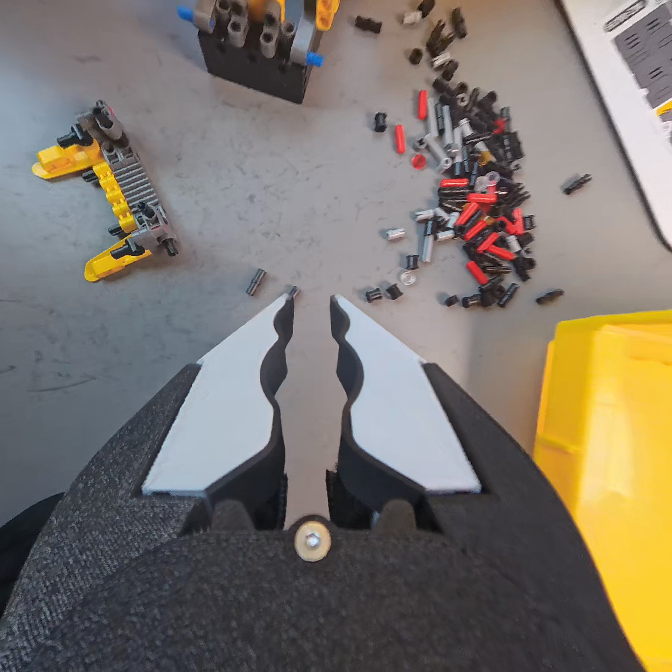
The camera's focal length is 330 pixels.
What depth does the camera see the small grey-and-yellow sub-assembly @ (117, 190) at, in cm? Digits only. 16.7
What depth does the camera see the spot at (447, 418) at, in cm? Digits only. 8.0
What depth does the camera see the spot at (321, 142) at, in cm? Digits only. 19.2
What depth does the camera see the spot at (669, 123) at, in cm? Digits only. 22.0
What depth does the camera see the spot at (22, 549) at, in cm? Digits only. 14.9
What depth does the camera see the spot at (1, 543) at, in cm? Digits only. 15.0
